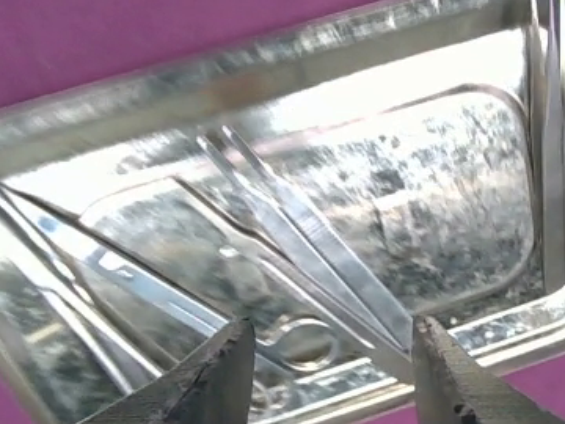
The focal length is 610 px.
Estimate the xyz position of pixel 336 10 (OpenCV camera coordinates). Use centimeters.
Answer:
(1.7, -6.3, 19.2)

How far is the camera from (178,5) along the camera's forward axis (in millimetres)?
189

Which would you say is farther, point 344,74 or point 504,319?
point 504,319

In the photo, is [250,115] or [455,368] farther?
[250,115]

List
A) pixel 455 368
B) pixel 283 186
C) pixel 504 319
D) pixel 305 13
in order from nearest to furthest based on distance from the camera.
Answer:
pixel 455 368, pixel 305 13, pixel 283 186, pixel 504 319

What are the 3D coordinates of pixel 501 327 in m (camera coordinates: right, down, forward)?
(0.095, 0.050, 0.254)

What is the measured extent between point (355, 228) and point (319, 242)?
1.4cm

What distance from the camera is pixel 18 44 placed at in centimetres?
19.0

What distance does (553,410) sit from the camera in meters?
0.282

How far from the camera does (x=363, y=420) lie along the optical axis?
0.884 ft

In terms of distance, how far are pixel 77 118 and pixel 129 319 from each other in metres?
0.077

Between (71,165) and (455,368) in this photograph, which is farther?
(71,165)

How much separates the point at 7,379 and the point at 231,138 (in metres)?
0.126

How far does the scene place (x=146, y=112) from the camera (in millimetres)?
202

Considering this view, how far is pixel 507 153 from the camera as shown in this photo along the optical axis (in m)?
0.220

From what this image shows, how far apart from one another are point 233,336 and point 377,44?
114 mm

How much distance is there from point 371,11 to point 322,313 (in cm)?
11.6

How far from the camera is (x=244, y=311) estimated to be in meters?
0.239

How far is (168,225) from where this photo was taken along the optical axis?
0.220 m

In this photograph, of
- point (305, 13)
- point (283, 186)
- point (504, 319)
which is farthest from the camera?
point (504, 319)

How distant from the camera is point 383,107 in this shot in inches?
8.21

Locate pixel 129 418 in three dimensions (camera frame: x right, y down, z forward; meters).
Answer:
(-0.021, 0.029, 0.090)
